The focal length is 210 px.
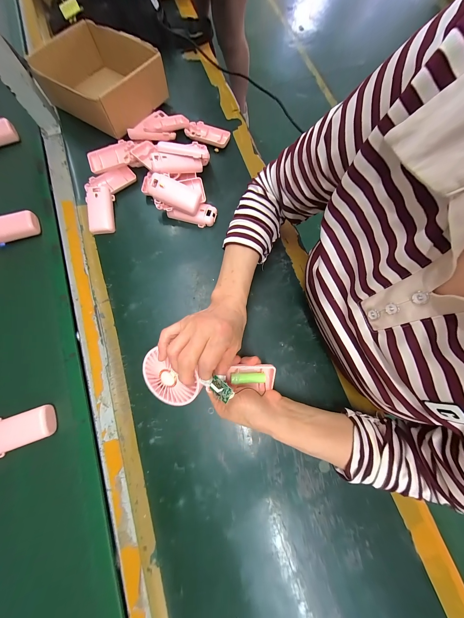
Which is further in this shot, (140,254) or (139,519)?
(140,254)

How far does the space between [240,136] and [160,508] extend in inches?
28.07

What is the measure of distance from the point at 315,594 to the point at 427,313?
39.1 cm

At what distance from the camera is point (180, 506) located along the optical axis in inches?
11.55

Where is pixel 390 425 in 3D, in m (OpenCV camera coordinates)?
(0.214, 0.158, 0.280)

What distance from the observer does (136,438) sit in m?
0.309

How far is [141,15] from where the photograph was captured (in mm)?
522

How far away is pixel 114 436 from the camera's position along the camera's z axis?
30.9 cm

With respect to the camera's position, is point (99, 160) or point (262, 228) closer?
point (262, 228)

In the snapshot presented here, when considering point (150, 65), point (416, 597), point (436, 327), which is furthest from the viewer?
point (150, 65)

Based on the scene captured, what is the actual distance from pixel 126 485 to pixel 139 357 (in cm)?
17.8

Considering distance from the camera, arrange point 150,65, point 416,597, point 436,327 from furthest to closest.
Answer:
1. point 150,65
2. point 416,597
3. point 436,327

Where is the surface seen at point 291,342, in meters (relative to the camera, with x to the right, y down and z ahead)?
(0.102, 0.058, 0.357)

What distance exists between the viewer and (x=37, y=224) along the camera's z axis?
0.393 meters

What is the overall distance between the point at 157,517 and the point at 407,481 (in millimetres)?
325

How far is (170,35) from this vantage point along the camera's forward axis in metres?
0.517

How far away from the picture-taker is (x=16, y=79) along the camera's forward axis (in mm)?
384

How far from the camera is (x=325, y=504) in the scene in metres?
0.302

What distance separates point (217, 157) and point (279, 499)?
634 mm

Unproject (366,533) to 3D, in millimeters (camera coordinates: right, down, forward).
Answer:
(193, 324, 299)

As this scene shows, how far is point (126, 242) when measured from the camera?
1.283 feet

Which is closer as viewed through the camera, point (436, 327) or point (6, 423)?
point (436, 327)

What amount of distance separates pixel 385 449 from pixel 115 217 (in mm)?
569
